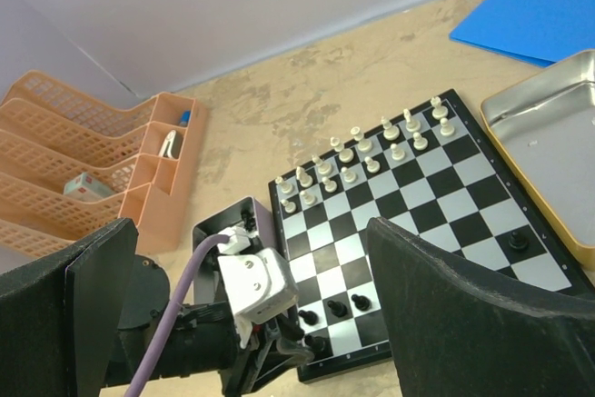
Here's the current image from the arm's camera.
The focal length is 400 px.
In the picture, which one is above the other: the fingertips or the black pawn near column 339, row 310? In the picture, the fingertips are above the black pawn near column 339, row 310.
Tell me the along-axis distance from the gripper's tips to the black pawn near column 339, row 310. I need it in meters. Approximately 0.079 m.
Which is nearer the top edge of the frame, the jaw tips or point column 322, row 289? The jaw tips are nearer the top of the frame than point column 322, row 289.
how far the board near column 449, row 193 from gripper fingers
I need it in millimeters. 350 mm, roughly.
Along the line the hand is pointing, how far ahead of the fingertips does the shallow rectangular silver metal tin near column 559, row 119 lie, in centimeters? About 23.1 cm, forward only.
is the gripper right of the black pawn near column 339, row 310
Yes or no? no
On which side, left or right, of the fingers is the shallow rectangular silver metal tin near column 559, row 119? Going by the photo, right.
